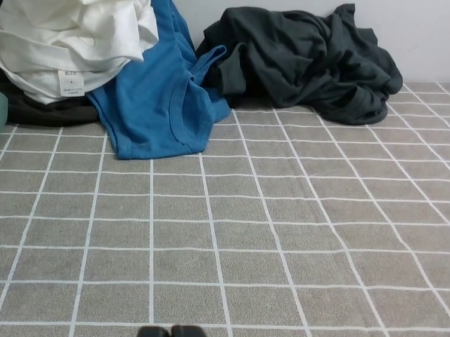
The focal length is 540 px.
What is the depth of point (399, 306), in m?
0.37
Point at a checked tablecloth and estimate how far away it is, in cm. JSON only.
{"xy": [298, 251], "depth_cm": 41.8}
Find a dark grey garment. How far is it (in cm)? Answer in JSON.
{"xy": [303, 57], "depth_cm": 63.7}
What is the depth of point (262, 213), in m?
0.46
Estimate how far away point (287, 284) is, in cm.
38.1
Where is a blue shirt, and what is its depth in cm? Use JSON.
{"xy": [157, 101], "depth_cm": 57.2}
